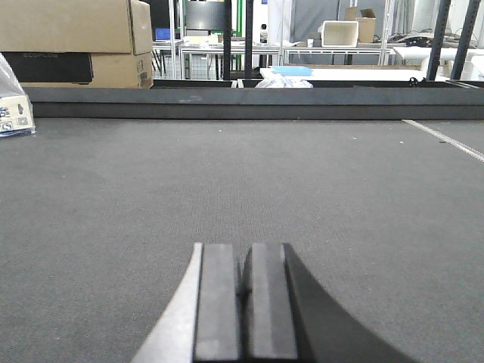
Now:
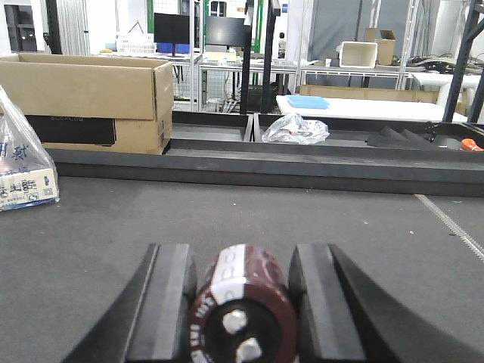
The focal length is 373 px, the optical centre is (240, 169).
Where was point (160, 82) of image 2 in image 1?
[137, 15]
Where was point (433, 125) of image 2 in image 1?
[417, 82]
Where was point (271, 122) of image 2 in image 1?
[255, 84]
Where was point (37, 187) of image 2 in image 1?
[10, 116]
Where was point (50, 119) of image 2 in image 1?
[23, 56]
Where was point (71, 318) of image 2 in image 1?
[47, 206]
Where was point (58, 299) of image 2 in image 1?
[34, 195]
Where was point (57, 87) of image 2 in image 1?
[29, 19]
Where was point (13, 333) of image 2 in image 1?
out of view
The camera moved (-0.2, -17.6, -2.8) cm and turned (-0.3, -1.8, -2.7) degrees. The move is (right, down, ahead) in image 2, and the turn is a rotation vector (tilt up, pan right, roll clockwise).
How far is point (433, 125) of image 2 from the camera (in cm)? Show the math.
In image 1: (417, 82)
Lens distortion: small
With the camera's turn undone = (417, 82) rotated by (0.3, 1.8, 2.7) degrees = (436, 87)
Disparity in y = 87 − 125 = -38 px
Pixels from centre = 87 − 169 = -82 px
Depth = (focal length × move down − pixels from centre × move ahead) ÷ disparity = (373 × (-17.6) − (-82) × (-2.8)) ÷ (-38) = (-6564.8 − 229.6) ÷ (-38) = -6794.4 ÷ (-38) = 178.8 cm
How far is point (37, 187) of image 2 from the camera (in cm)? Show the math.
In image 1: (10, 116)
Lens distortion: small
With the camera's turn undone = (10, 116) rotated by (0.3, 1.8, 2.7) degrees = (28, 105)
Disparity in y = 105 − 187 = -82 px
Pixels from centre = 105 − 169 = -64 px
Depth = (focal length × move down − pixels from centre × move ahead) ÷ disparity = (373 × (-17.6) − (-64) × (-2.8)) ÷ (-82) = (-6564.8 − 179.2) ÷ (-82) = -6744 ÷ (-82) = 82.2 cm
